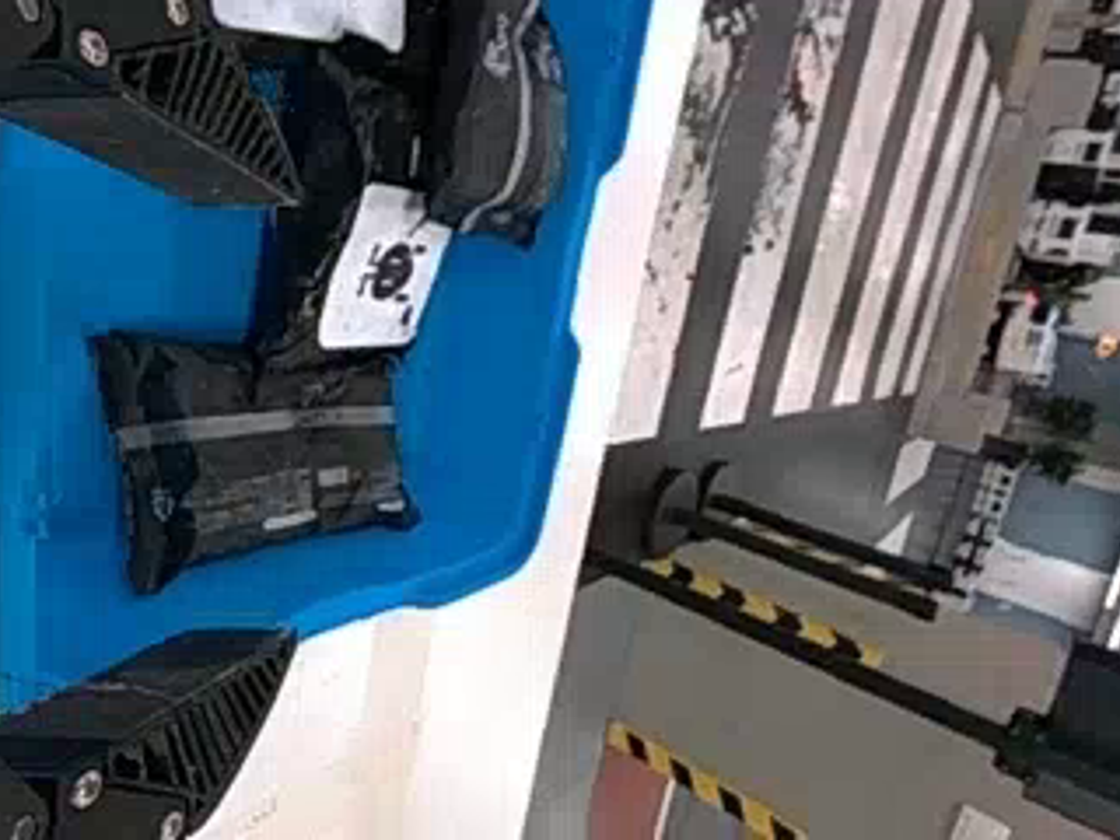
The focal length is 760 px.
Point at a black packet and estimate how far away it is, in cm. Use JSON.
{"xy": [257, 456], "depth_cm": 28.2}
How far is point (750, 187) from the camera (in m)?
2.447
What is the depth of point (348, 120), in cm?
25.9
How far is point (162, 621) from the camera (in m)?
0.249
